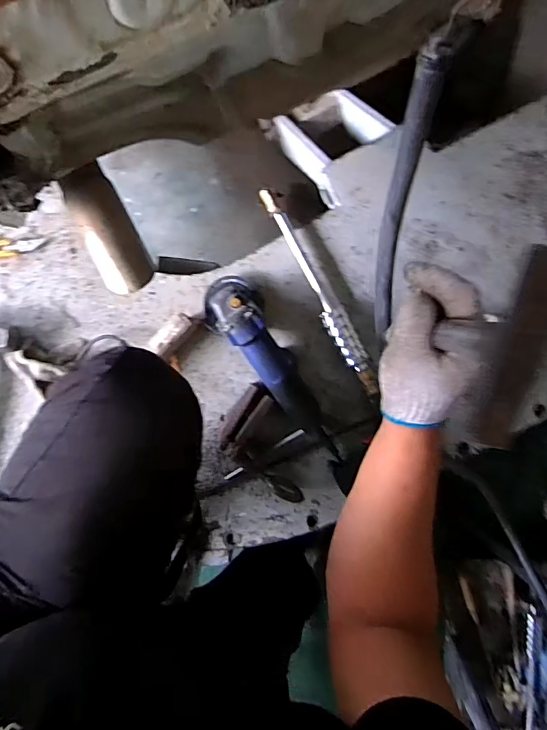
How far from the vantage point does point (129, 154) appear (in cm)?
129.7

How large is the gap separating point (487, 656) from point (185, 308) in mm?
1222

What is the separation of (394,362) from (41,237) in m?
0.715

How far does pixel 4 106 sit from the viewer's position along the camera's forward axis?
0.246 metres

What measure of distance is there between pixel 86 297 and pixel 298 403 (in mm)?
422

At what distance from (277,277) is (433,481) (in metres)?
0.483

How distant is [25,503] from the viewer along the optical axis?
1.341 ft

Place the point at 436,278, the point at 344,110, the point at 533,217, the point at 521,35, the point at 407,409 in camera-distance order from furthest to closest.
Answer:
1. the point at 521,35
2. the point at 344,110
3. the point at 533,217
4. the point at 407,409
5. the point at 436,278

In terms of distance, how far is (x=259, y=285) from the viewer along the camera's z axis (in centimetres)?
80.9

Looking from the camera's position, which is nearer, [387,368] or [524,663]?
[387,368]

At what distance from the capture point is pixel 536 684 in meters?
1.192

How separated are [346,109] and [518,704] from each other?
152.5 centimetres

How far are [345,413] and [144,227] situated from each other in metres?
0.818

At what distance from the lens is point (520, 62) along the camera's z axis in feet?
4.028

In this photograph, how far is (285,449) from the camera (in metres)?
0.797

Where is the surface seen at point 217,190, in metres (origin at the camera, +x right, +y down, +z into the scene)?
(-0.166, -0.513, 1.349)

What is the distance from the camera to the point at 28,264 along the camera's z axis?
0.818 meters

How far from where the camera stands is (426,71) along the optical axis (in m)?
0.303

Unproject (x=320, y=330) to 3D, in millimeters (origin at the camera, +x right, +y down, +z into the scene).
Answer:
(81, -60, 791)

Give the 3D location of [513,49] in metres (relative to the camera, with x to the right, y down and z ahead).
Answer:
(0.635, -0.834, 1.213)

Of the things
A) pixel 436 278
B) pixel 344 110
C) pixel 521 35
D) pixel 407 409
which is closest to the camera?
pixel 436 278

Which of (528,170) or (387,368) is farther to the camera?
(528,170)

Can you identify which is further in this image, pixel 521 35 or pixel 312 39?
pixel 521 35
